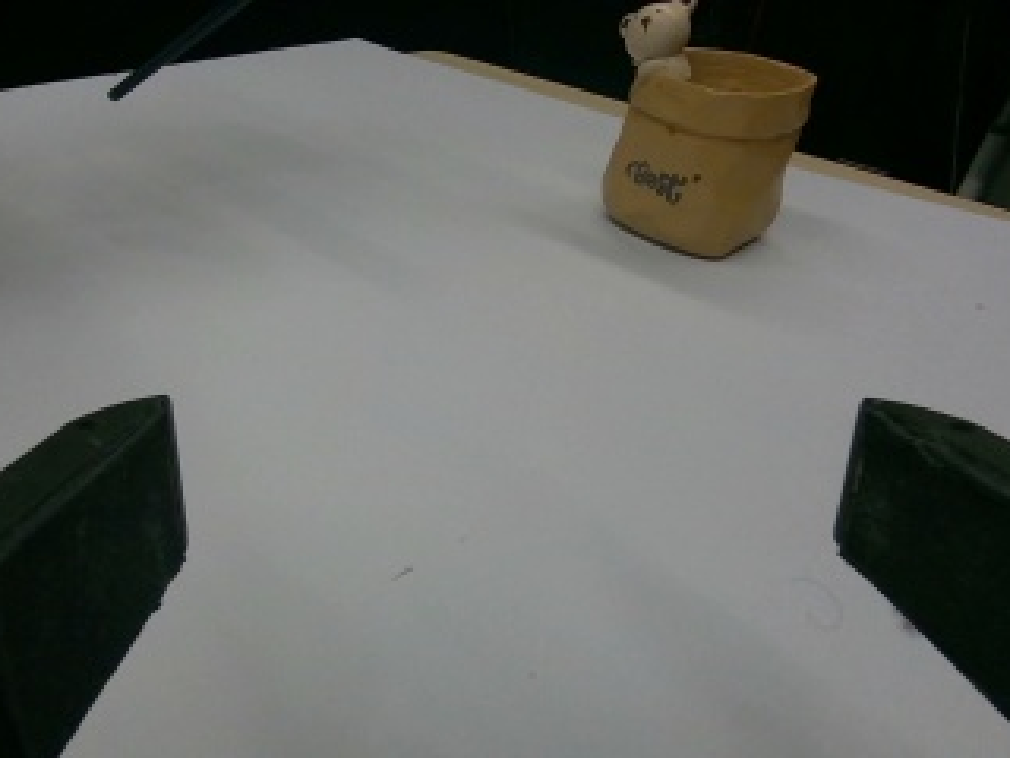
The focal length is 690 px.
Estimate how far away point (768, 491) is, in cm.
20.7
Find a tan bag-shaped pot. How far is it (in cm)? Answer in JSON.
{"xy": [708, 134], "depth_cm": 29.2}
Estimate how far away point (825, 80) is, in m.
1.72
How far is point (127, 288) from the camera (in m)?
0.29
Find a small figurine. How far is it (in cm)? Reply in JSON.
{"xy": [654, 48], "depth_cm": 29.7}
